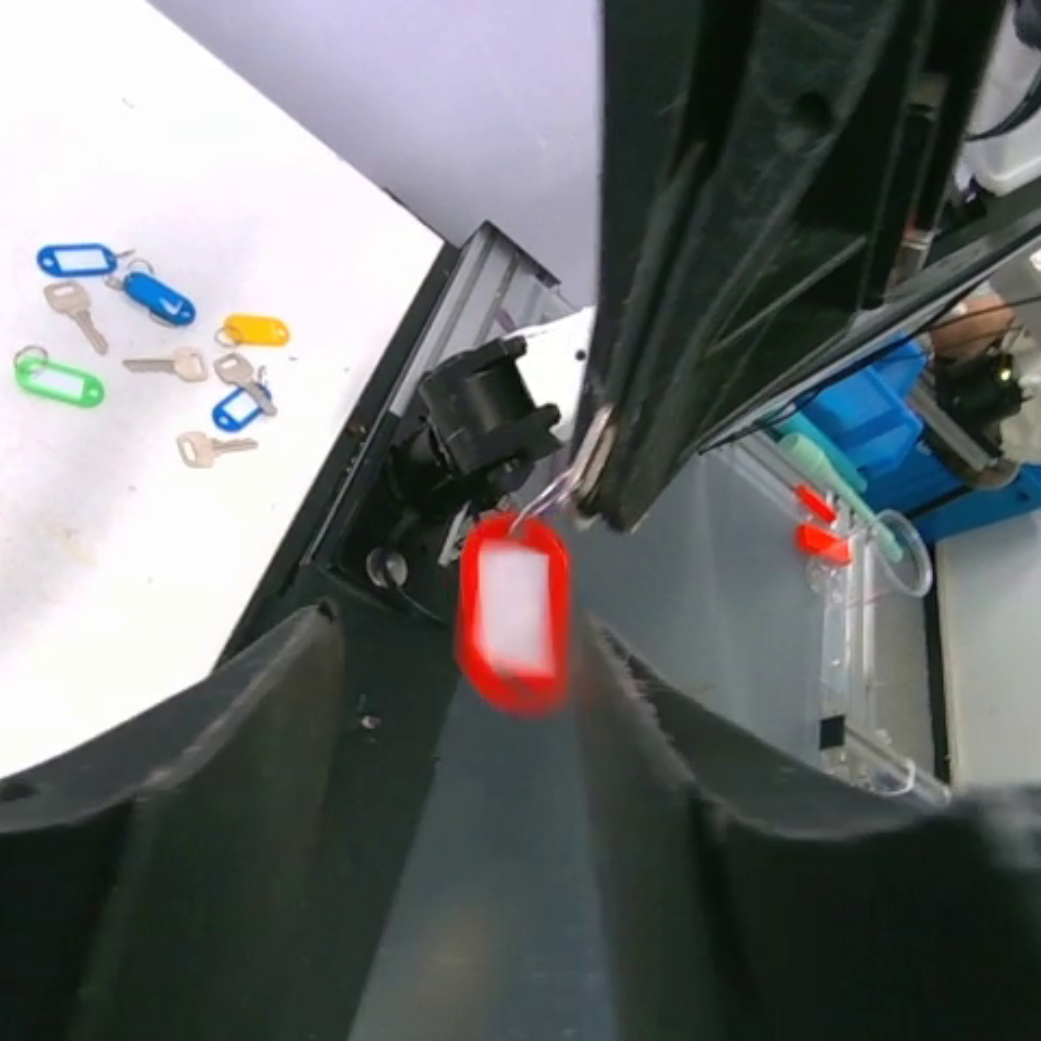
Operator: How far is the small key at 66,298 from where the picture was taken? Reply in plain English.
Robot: It's roughly 52.7 cm from the lens.
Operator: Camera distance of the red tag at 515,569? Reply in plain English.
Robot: 17.4 cm, roughly.
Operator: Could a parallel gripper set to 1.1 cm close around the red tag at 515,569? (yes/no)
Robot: No
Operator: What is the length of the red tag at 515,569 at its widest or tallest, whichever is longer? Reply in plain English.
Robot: My estimate is 4.1 cm.
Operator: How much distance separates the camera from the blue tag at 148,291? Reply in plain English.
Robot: Maybe 55.6 cm.
